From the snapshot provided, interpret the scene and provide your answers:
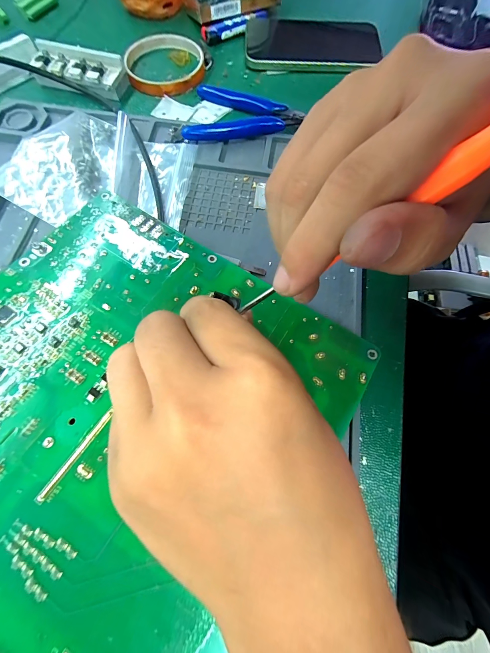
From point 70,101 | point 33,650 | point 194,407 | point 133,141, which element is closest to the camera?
point 194,407

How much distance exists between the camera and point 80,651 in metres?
0.102

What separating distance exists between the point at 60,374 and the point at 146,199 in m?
0.158

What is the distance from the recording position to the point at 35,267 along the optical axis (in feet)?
0.529

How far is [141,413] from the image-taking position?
75 mm

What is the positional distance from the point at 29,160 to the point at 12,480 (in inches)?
9.37

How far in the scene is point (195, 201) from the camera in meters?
0.224

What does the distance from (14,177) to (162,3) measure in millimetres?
273

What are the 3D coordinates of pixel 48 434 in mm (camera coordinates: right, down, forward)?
(-97, 53, 128)

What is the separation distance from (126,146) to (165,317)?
0.223 metres

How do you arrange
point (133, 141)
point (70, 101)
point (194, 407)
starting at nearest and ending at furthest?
point (194, 407) < point (133, 141) < point (70, 101)

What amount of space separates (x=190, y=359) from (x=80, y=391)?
9.2 centimetres

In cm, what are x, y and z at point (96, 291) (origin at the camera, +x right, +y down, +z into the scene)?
(-9.0, -2.1, 15.9)

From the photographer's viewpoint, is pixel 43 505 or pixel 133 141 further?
pixel 133 141

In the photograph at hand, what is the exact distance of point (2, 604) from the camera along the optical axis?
0.105 metres

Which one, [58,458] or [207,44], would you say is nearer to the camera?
[58,458]

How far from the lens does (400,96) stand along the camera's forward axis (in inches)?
3.13

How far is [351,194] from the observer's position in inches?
2.99

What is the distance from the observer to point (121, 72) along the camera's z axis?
0.257m

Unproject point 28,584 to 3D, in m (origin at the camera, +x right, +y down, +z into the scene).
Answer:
(-0.088, 0.106, 0.107)

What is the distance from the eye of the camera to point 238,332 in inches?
3.41

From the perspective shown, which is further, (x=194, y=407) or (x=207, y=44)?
(x=207, y=44)

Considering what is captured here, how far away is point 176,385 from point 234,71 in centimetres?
36.2
